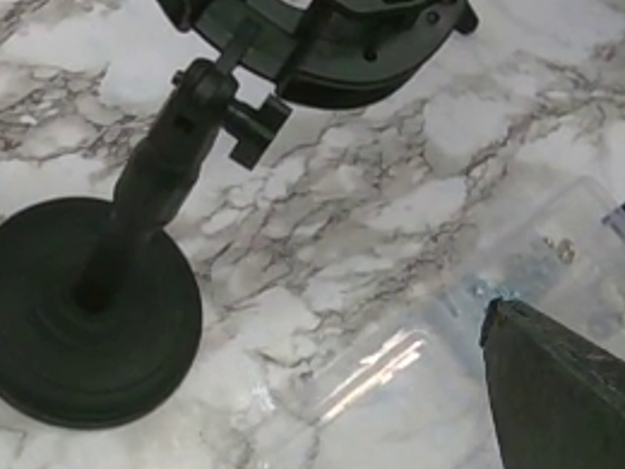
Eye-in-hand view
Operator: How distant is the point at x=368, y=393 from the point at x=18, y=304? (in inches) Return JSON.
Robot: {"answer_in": 7.0}
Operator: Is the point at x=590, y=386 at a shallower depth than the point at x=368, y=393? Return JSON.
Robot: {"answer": true}
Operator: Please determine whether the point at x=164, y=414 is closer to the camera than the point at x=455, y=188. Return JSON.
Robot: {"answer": true}
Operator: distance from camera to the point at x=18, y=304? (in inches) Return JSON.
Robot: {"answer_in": 16.0}
